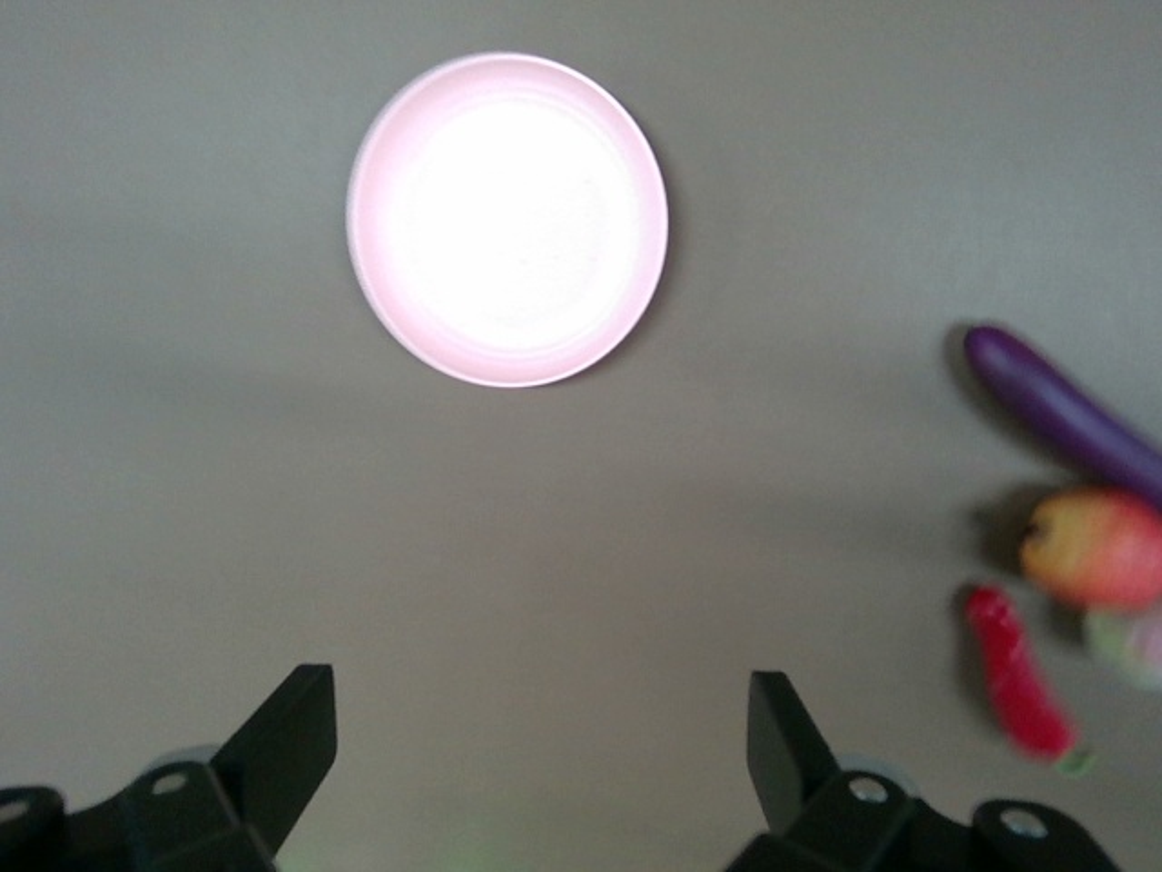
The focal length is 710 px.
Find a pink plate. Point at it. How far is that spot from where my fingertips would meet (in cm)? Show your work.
Where the fingertips would meet: at (542, 710), depth ≈ 16.4 cm
Pink plate: at (511, 222), depth ≈ 45.1 cm
Forward = object depth - fingertip depth = 45.1 - 16.4 = 28.7 cm
Right of the fingertips ≈ -3.8 cm
Down from the fingertips ≈ -20.4 cm
Distance = √(forward² + right² + down²) = √(28.7² + (-3.8)² + (-20.4)²) = 35.4 cm
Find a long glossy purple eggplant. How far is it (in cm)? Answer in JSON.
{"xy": [1023, 380], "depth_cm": 42.1}
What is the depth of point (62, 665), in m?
0.571
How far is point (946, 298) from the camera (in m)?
0.450
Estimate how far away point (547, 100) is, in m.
0.425
